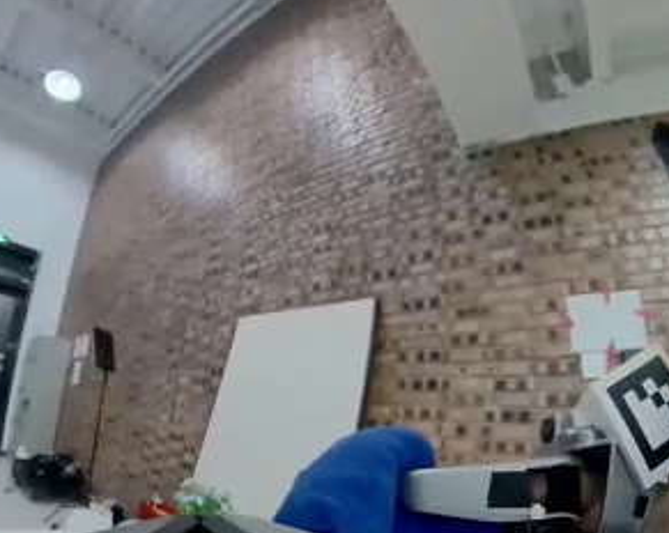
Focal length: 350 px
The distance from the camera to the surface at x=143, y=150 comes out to 4.36 meters.
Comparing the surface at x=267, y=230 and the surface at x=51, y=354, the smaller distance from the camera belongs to the surface at x=267, y=230.
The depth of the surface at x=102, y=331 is 2.59 meters.
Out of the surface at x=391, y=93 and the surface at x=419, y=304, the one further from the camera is the surface at x=391, y=93.
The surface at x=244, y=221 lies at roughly 2.61 meters from the camera.
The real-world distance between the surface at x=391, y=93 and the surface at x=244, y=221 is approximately 1.33 meters.
